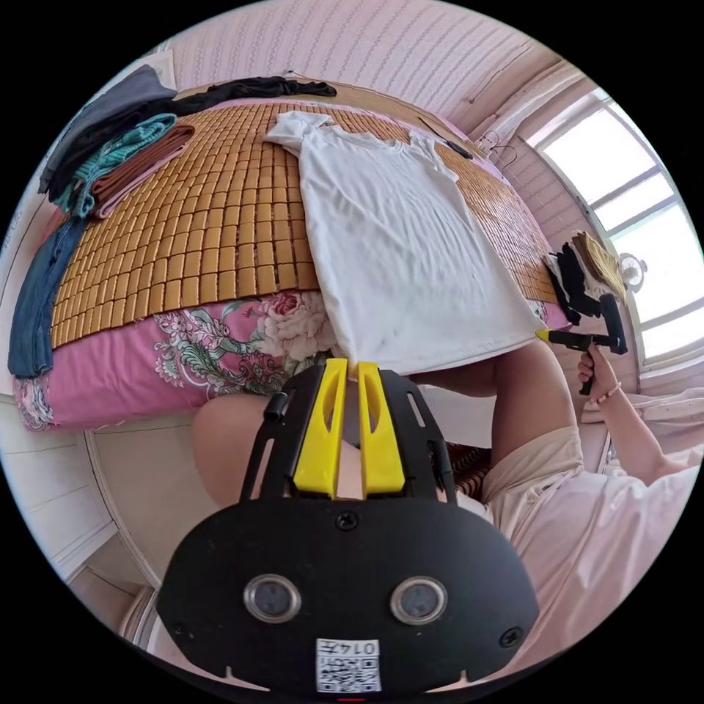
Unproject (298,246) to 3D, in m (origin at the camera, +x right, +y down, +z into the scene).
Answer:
(-0.079, -0.161, 0.266)

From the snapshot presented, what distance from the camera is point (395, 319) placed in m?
0.305

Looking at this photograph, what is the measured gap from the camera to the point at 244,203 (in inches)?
9.89

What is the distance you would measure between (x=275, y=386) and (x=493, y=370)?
600 mm

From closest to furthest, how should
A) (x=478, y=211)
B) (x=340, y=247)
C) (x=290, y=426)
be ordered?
(x=290, y=426) < (x=340, y=247) < (x=478, y=211)

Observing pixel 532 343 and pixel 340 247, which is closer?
pixel 340 247

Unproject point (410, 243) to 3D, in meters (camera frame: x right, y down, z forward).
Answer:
(0.105, -0.213, 0.342)

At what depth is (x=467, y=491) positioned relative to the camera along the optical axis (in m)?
0.308

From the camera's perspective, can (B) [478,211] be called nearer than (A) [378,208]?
No

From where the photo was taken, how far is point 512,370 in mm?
450

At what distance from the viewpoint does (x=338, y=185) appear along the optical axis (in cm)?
31.2

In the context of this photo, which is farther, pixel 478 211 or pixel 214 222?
pixel 478 211

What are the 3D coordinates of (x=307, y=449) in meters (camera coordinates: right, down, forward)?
(-0.017, 0.033, 0.071)

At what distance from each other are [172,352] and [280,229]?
22.8 cm

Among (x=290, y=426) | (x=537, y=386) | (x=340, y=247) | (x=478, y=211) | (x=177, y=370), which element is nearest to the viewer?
(x=290, y=426)

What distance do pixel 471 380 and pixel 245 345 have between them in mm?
648

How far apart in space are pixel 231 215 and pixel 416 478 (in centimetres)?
38.4

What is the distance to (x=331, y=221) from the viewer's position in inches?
11.45

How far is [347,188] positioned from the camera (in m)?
0.320

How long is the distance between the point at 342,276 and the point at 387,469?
26.6cm

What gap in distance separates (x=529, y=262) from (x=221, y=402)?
1.054 metres

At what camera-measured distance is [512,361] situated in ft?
1.524

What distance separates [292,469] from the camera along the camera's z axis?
0.207ft
